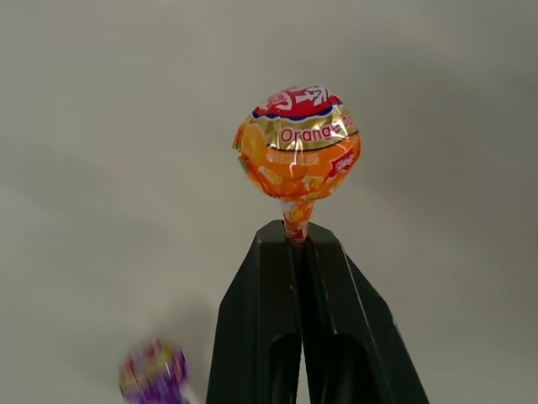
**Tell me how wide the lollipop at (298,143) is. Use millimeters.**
roughly 27 mm

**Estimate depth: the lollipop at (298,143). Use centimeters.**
roughly 7.2 cm

